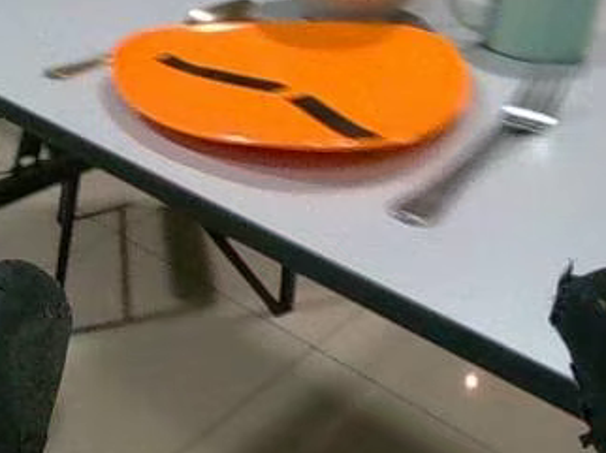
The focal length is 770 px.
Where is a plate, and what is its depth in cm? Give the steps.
Location: (302, 85)
Edge pixels: (117, 87), (471, 87)
Size in the image = 471 - 117 = 354 px
Real size ≈ 20.4 cm
Depth = focal length × real size / size in the image = 770 × 20.4 / 354 = 44.4 cm
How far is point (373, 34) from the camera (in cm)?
52.2
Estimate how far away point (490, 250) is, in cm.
32.7
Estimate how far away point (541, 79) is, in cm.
48.5
